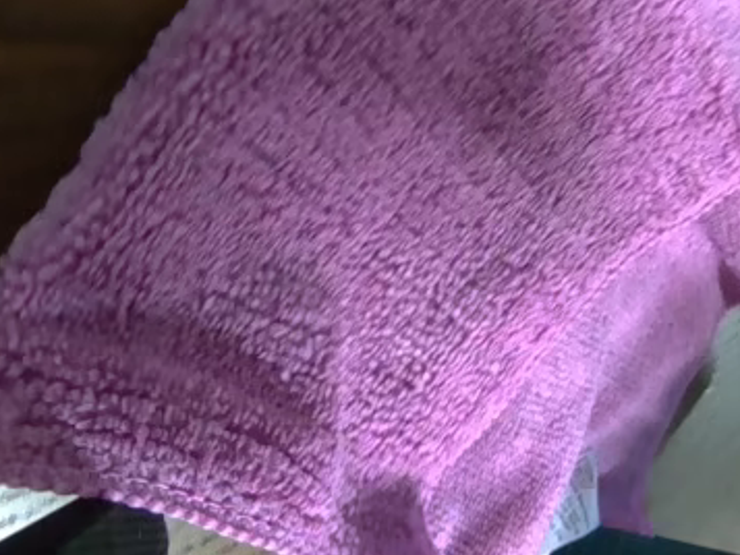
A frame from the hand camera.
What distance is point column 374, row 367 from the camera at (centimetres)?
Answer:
Its depth is about 12.4cm.
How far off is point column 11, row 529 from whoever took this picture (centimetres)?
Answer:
Point column 11, row 529 sits about 11.4cm away.
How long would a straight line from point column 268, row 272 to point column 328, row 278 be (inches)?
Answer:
It's about 0.4in.
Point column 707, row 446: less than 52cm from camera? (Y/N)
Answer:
Y
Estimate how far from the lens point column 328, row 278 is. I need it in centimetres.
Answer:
Looks like 11.6cm.
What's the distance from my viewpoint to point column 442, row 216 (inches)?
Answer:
Close to 4.7in.
